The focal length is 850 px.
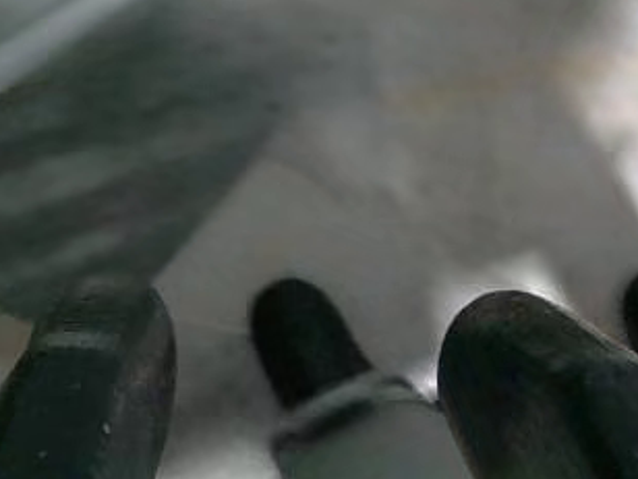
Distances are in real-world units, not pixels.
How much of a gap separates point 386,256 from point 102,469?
0.617 meters

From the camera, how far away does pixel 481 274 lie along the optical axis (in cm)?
68.1

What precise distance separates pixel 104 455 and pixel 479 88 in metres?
0.647

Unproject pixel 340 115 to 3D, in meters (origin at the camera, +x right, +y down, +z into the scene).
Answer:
(0.016, -0.098, 0.672)

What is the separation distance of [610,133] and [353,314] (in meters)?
0.248

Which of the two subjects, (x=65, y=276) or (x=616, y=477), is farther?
(x=65, y=276)

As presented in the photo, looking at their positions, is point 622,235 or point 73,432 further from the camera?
point 622,235

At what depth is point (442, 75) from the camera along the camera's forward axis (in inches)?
26.68

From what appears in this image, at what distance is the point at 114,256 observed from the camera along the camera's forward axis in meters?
0.662

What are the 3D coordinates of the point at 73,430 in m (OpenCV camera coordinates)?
(-0.019, 0.015, 0.064)

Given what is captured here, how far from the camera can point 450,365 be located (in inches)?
4.17

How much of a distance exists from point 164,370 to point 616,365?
0.047 meters

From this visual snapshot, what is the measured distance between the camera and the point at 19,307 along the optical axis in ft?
2.149

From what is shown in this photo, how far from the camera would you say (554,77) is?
0.683 m

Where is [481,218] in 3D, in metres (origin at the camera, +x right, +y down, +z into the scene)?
(0.127, -0.016, 0.680)

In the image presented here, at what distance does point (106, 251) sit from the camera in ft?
2.173

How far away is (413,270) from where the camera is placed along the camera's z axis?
677 millimetres

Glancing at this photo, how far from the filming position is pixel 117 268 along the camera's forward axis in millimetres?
661

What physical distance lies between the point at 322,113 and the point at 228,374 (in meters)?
0.219

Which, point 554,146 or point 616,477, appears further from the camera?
point 554,146

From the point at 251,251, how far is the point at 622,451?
0.605 meters
